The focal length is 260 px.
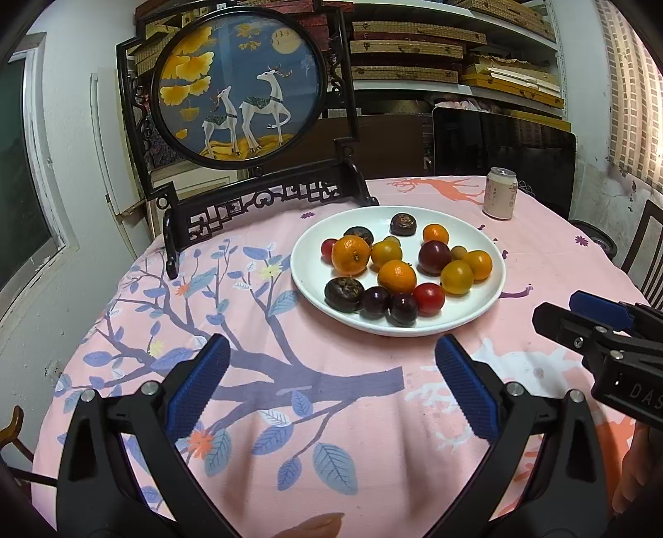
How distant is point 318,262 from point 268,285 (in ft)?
0.224

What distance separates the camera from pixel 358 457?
14.0cm

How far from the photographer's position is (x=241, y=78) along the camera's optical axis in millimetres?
317

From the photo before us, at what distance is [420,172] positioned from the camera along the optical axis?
44.02 inches

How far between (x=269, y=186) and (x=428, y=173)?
943mm

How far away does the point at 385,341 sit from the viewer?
22.5cm

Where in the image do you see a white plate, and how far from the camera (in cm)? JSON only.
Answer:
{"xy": [481, 306], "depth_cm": 20.4}

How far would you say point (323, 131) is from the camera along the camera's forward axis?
3.443ft

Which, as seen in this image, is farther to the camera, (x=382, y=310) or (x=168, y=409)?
(x=382, y=310)

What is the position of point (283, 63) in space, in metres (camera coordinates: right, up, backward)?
(-0.082, 0.341, -0.334)

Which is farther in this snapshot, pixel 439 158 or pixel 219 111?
pixel 439 158

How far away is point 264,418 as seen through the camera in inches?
6.67

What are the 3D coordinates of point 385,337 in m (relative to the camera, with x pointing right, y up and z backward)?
(0.051, -0.070, -0.229)

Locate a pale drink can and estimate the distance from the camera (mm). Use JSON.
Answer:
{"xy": [500, 193], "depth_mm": 376}

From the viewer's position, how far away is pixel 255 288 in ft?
1.009

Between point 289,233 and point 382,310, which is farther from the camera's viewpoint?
point 289,233

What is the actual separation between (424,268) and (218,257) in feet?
0.992

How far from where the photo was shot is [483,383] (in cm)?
6.9

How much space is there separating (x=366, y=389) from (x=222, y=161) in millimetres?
389

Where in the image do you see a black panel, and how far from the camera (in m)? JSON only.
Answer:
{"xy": [506, 145], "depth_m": 0.960}
